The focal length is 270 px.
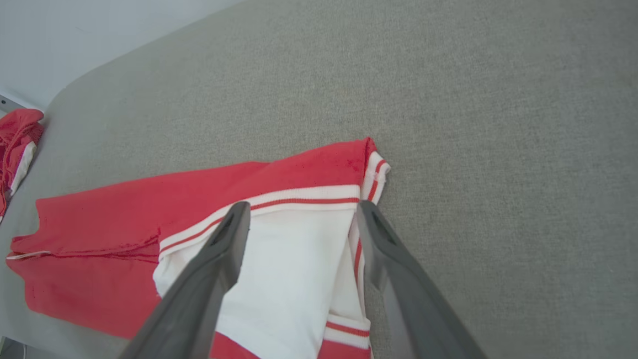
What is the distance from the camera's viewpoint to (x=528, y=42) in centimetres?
19.4

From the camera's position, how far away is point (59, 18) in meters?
0.568

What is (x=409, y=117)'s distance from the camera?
0.202m

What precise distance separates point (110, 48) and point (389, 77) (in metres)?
0.759

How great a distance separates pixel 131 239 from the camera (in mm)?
246

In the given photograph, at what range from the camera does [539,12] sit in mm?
200

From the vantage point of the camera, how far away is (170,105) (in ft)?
1.026

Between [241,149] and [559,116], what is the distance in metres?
0.235

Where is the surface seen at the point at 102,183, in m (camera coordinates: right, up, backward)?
(-0.256, -0.004, -0.307)

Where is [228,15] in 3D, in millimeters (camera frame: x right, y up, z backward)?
(-125, 226, -367)

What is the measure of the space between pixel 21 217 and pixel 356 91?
1.707 feet

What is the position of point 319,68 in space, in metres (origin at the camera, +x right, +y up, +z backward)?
(0.000, 0.102, -0.249)

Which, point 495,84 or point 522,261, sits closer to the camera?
point 522,261

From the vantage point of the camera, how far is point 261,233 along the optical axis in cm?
18.8

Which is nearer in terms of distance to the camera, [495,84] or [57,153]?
[495,84]

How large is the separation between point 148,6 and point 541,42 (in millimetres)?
677

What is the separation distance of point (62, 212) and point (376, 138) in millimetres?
365

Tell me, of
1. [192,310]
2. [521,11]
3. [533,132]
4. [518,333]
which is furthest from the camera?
[521,11]

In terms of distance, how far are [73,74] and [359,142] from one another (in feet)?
3.122

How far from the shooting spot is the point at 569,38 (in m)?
0.185

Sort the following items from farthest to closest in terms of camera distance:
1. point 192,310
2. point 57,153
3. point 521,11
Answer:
point 57,153, point 521,11, point 192,310

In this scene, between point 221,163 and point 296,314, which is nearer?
point 296,314

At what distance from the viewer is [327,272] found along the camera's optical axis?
0.169 m
